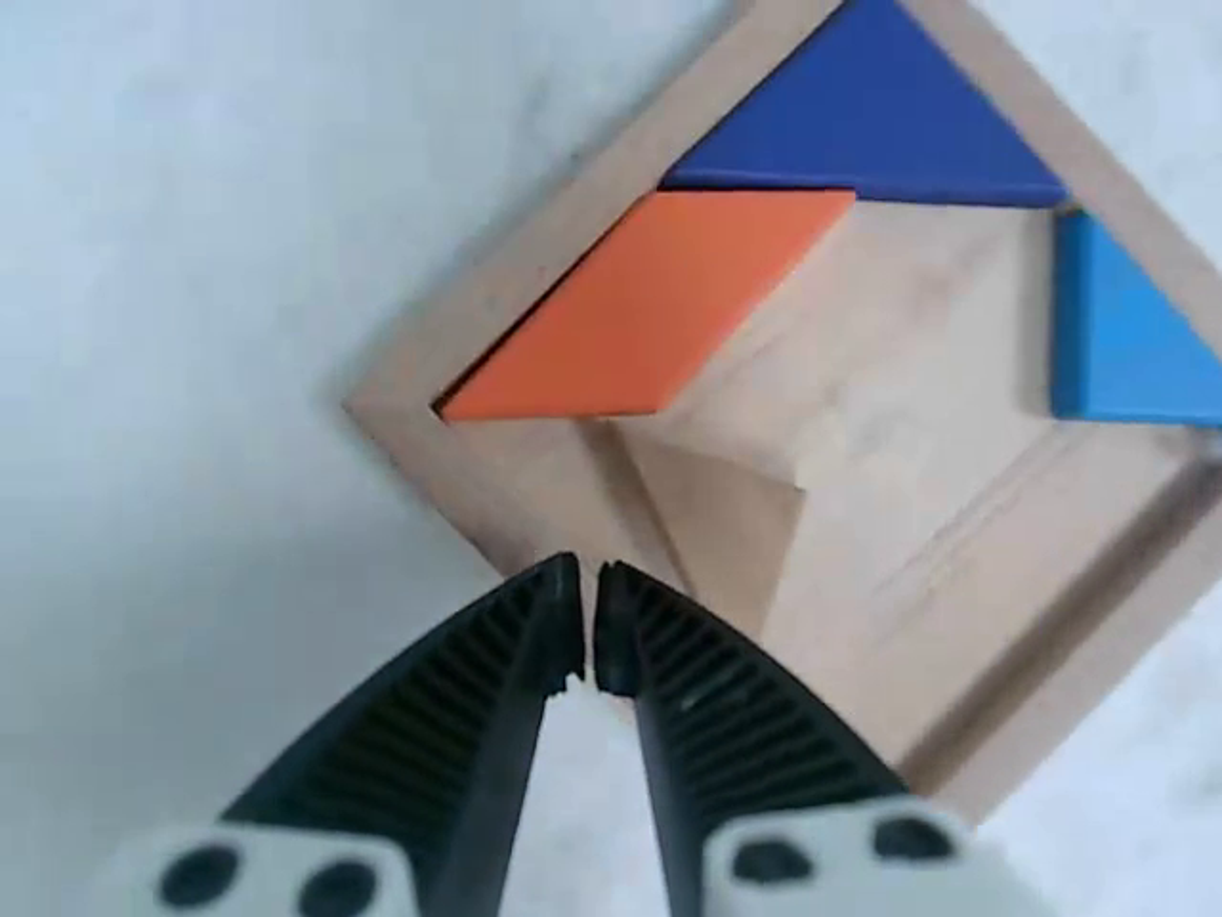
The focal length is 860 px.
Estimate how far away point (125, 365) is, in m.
0.15
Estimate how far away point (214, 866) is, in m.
0.07
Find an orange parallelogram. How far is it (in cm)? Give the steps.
Pixel: (650, 308)
Edges: (591, 248), (706, 364)
Span in the image = sqrt((706 - 591)^2 + (364 - 248)^2) = 163 px
Actual span: about 2.7 cm
Depth = focal length * actual span / span in the image = 860 * 2.7 / 163 = 14.2 cm
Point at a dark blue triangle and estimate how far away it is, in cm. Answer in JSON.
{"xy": [869, 115], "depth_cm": 14.8}
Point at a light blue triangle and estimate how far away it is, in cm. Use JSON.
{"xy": [1127, 325], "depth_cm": 14.9}
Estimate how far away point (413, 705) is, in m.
0.10
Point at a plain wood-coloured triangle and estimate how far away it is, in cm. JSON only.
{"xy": [736, 526], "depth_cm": 15.4}
